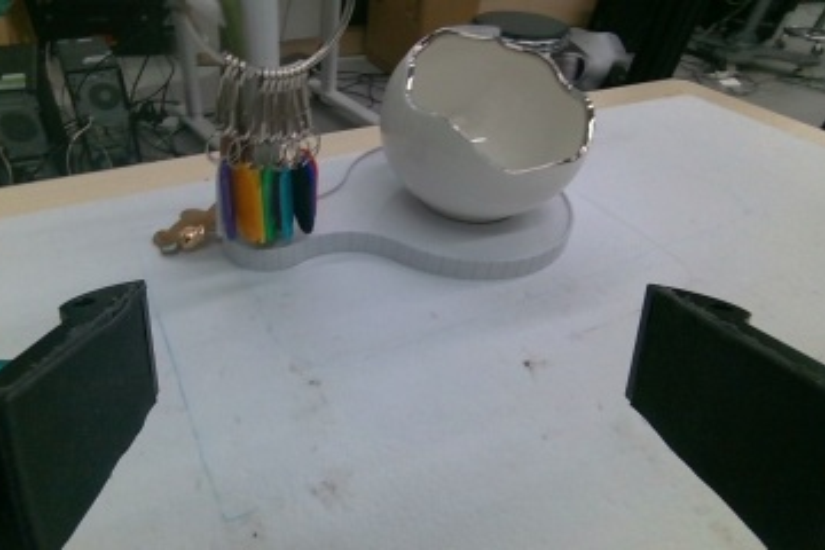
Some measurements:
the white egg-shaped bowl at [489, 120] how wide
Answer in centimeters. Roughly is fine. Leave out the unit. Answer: 12
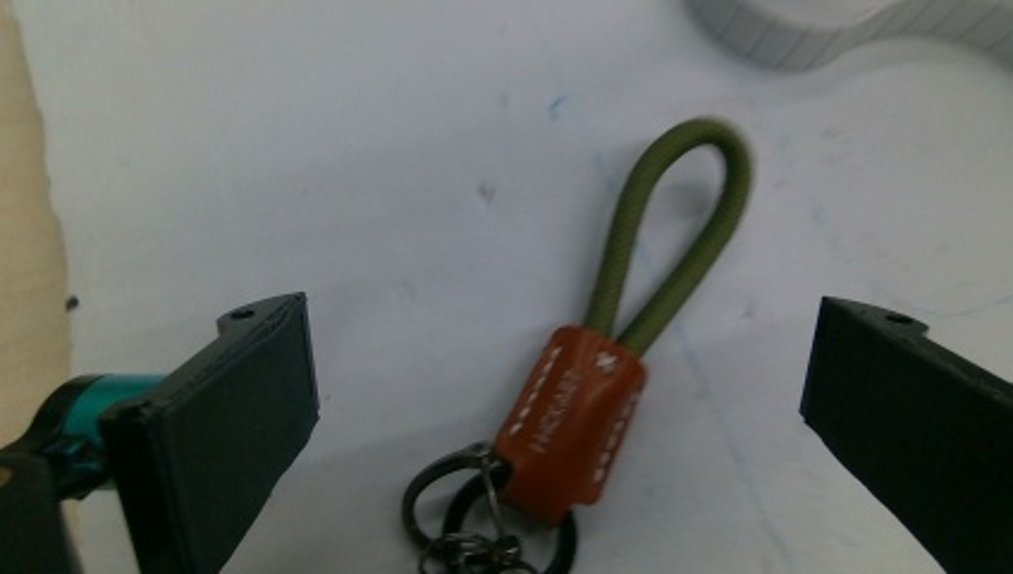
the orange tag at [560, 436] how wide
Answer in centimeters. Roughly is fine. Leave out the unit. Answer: 2
